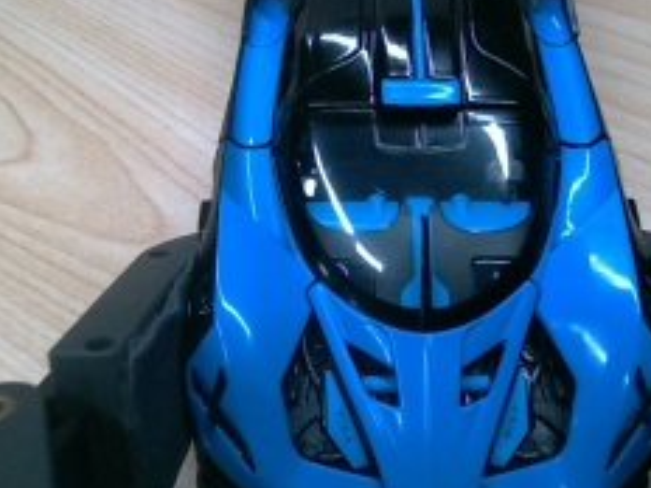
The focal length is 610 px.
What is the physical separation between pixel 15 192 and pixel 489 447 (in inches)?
4.17

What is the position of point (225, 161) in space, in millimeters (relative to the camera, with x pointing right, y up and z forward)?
(-13, 11, 84)

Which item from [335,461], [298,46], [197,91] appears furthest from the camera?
[197,91]

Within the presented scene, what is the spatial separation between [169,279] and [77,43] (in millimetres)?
95

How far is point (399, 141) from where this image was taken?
0.261ft

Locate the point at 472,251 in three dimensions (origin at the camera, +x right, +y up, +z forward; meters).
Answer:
(0.018, -0.001, 0.074)

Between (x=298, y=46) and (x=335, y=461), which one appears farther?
(x=298, y=46)

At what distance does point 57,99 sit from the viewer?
0.138m

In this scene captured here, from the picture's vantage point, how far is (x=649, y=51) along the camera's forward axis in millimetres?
137

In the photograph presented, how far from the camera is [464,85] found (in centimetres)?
8.1

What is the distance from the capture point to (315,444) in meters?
0.068

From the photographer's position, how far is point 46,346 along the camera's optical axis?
0.361ft

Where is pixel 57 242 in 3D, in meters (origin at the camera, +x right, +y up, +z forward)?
(-0.051, 0.000, 0.120)

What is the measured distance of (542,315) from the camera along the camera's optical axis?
2.81 inches

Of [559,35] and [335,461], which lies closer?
[335,461]

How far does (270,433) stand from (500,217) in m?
0.038

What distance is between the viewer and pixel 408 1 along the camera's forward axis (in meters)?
0.087

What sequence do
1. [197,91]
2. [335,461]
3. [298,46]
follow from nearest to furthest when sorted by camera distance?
[335,461] → [298,46] → [197,91]

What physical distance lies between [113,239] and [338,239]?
6.0cm

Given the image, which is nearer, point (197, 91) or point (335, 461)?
point (335, 461)

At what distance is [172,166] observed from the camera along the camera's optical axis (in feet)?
0.420
